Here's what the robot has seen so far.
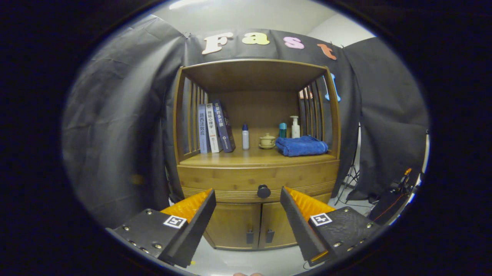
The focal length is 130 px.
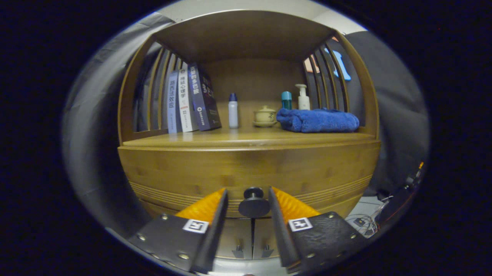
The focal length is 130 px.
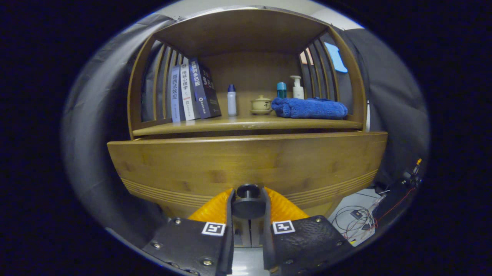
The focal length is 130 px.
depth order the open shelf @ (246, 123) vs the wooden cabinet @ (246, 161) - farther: the open shelf
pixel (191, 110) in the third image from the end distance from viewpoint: 47.0 cm
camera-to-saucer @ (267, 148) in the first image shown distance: 59.9 cm
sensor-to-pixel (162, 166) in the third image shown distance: 13.8 cm
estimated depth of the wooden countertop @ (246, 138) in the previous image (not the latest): 17.4 cm
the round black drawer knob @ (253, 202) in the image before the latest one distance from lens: 12.6 cm
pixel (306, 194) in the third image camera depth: 15.6 cm
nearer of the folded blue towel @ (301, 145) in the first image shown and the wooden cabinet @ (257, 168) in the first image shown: the wooden cabinet
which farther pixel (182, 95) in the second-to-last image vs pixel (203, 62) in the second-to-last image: pixel (203, 62) in the second-to-last image
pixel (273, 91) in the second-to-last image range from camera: 48.0 cm
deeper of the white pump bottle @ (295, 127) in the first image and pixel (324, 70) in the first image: the white pump bottle @ (295, 127) in the first image
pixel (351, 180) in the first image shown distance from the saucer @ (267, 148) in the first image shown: 132.7 cm
